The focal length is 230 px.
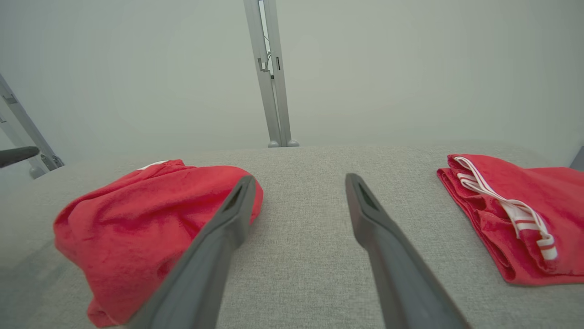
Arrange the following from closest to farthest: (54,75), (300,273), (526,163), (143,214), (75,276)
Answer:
1. (143,214)
2. (300,273)
3. (75,276)
4. (526,163)
5. (54,75)

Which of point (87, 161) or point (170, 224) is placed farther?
point (87, 161)

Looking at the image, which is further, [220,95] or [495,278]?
[220,95]

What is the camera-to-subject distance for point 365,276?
210mm

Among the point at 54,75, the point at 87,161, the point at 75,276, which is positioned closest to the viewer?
the point at 75,276

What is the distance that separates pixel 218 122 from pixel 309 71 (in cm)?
34.3

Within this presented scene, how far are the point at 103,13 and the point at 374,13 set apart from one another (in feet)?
2.483

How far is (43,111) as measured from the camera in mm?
836

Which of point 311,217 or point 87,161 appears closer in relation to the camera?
point 311,217

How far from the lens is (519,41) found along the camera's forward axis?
532 millimetres

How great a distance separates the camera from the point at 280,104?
2.321 feet

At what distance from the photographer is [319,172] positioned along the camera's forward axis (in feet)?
1.172

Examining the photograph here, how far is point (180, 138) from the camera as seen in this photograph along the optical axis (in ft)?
2.685

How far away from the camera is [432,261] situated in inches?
8.46

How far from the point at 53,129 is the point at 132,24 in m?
0.629

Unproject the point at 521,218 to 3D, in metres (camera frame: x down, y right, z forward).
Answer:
(0.054, 0.228, 0.214)

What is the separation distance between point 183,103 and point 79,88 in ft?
1.289

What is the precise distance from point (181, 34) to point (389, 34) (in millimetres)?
569

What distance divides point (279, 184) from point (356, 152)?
162 mm

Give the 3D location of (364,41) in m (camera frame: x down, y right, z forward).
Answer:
(-0.318, 0.191, 0.584)

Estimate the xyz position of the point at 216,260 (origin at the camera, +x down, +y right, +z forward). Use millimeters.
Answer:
(29, -22, 67)

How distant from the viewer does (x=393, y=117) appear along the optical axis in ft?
2.229

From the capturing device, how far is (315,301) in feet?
0.644
